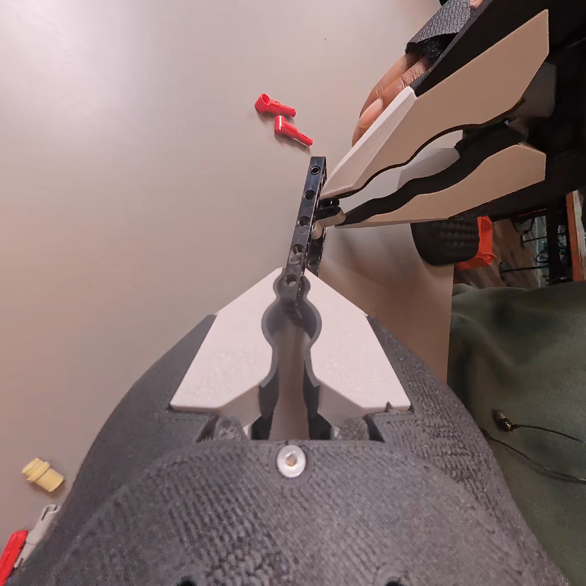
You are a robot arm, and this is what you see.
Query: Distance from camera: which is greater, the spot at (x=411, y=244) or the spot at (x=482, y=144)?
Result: The spot at (x=411, y=244).
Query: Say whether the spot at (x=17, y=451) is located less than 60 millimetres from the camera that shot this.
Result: Nope.
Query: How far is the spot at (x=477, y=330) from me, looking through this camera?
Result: Approx. 314 millimetres.
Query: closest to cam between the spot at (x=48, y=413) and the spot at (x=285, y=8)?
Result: The spot at (x=48, y=413).
